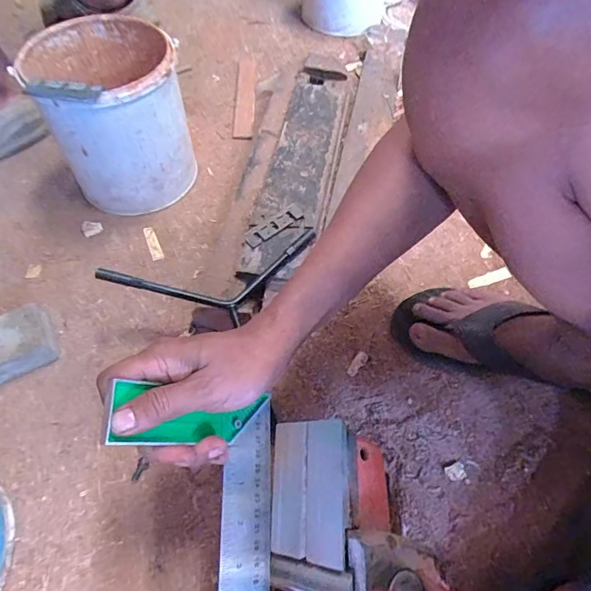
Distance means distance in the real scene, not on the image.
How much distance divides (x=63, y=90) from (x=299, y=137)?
32.2 centimetres

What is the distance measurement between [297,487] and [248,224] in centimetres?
34.0

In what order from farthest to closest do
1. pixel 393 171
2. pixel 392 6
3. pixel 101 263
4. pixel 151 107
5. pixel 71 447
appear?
pixel 392 6, pixel 101 263, pixel 151 107, pixel 71 447, pixel 393 171

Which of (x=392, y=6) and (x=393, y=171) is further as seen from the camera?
(x=392, y=6)

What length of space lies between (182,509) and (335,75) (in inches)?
28.86

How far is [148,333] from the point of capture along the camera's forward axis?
0.504 meters

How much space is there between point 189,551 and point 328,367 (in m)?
0.226

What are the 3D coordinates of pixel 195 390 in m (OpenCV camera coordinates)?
(-0.062, 0.059, 0.263)

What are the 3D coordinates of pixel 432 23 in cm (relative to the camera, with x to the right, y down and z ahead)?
(5.4, -10.7, 16.6)

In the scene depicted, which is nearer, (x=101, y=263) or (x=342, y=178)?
(x=101, y=263)

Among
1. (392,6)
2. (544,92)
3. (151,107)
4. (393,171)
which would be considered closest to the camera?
(544,92)

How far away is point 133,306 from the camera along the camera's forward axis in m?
0.524

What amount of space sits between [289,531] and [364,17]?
3.266 feet

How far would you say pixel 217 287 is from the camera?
0.506m

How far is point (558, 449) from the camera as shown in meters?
0.451

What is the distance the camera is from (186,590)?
1.229ft

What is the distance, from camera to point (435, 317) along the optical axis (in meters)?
0.496

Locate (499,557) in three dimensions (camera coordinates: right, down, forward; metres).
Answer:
(0.187, 0.240, 0.393)

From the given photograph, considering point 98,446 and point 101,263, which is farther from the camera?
point 101,263

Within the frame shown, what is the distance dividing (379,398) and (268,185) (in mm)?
318

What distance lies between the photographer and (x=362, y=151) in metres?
0.683

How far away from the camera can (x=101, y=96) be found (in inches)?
17.70

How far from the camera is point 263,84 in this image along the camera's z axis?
2.587 ft
